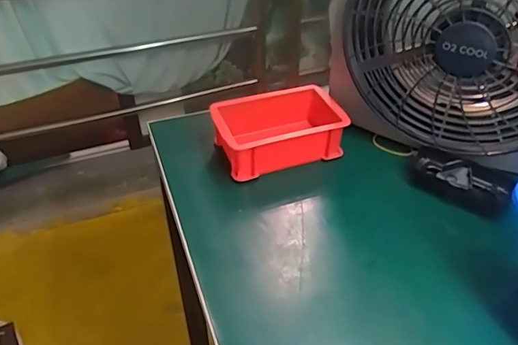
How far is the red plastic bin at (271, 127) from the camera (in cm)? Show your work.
Edge pixels: (215, 144), (348, 115)
Real size ≈ 16.5 cm
Apparent size = √((348 - 215)² + (144 - 115)²) = 136 px
Focal length ≈ 450 px
Depth = focal length × real size / apparent size = 450 × 16.5 / 136 = 54.6 cm
